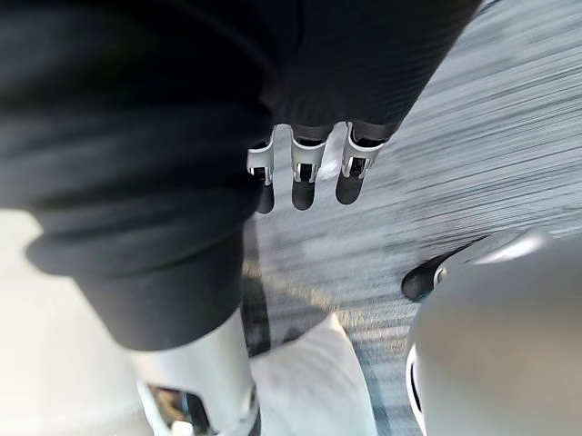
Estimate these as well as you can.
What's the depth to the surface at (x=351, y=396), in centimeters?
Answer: The surface at (x=351, y=396) sits about 43.5 cm away.
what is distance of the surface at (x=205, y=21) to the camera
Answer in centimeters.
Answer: 4.4 cm or so.
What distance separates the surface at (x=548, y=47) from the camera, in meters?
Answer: I'd estimate 0.505 m.
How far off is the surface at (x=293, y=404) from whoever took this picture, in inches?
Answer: Maybe 13.9 in.
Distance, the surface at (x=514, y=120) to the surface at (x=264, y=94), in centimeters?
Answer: Around 64.5 cm, point to point.
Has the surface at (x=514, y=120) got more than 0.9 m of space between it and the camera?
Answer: no
